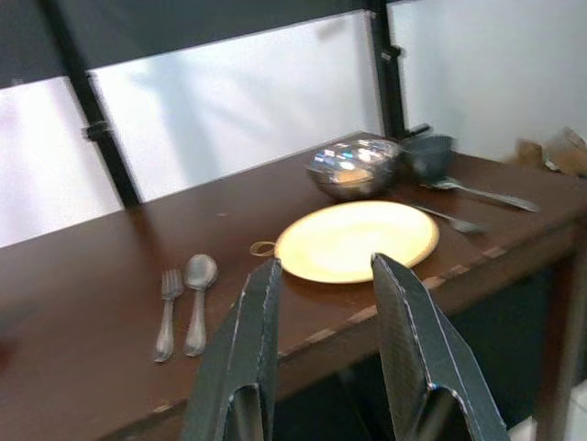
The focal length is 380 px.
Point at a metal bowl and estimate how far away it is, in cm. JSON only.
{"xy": [337, 163], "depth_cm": 69.4}
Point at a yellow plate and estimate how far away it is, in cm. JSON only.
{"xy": [326, 247], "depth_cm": 51.8}
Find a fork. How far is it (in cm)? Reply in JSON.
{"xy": [171, 287], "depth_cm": 50.6}
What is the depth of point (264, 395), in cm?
6.9
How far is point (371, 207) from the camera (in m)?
0.573
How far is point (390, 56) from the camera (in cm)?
112.2
